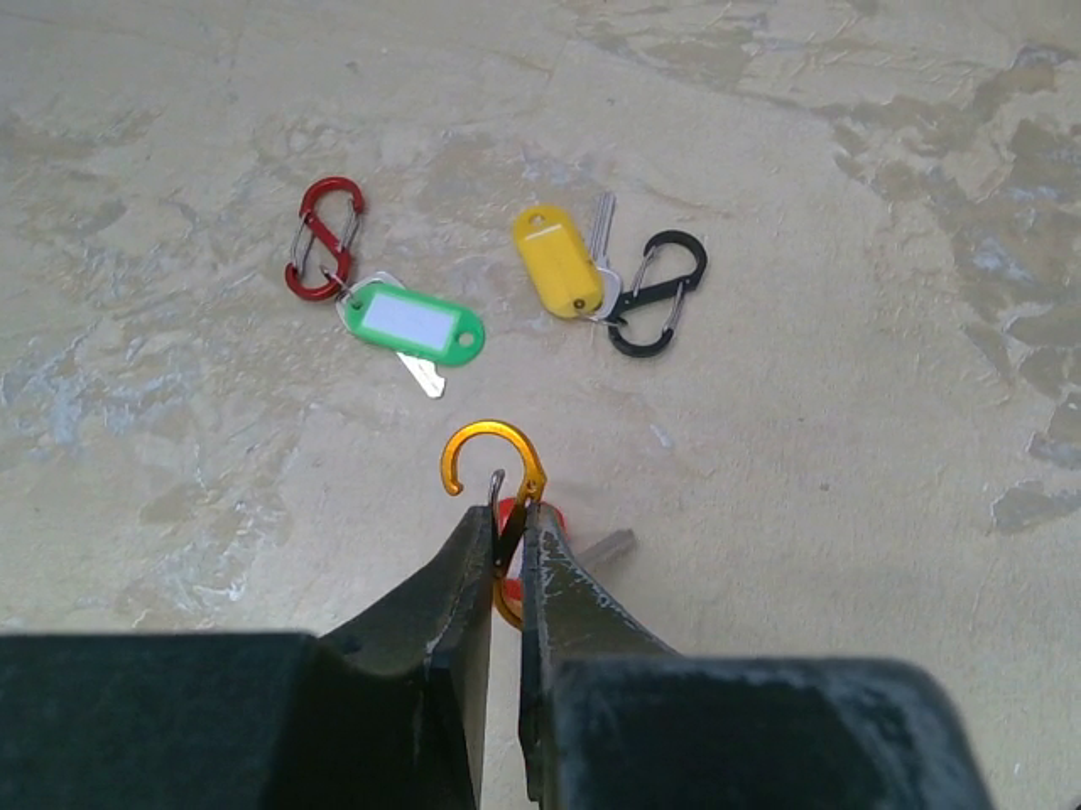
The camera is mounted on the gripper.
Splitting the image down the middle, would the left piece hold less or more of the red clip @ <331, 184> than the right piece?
More
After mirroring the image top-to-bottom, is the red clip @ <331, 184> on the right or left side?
Left
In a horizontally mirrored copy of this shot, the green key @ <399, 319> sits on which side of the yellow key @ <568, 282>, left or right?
Right
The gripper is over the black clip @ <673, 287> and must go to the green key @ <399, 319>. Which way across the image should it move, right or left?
Left
